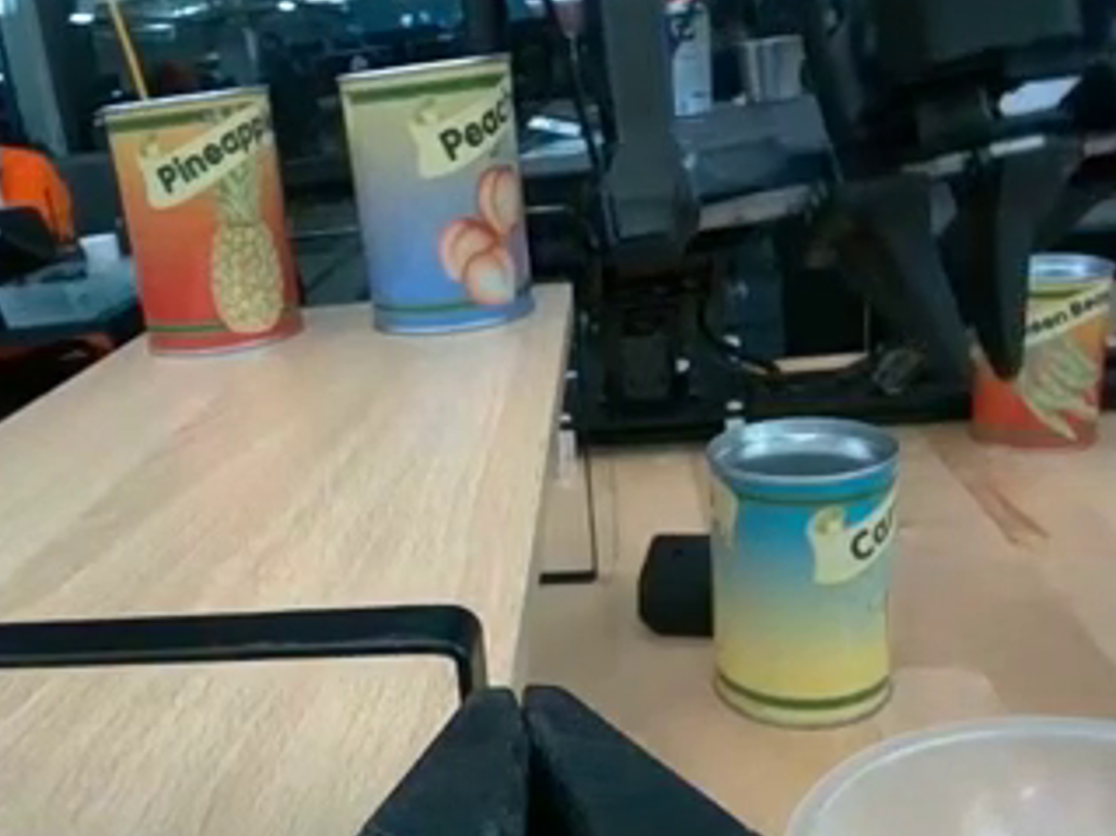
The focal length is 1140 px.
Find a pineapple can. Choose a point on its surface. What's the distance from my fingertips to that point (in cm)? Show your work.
Where the fingertips would meet: pixel (510, 729), depth ≈ 11.0 cm
Pineapple can: pixel (190, 141), depth ≈ 43.5 cm
Ahead = object depth - fingertip depth = 43.5 - 11.0 = 32.5 cm
Right of the fingertips ≈ -9.3 cm
Down from the fingertips ≈ -16.9 cm
Straight-line distance = √(ahead² + right² + down²) = √(32.5² + (-9.3)² + (-16.9)²) = 37.8 cm
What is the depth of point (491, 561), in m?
0.24
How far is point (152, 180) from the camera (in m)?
0.44
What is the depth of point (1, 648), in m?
0.15
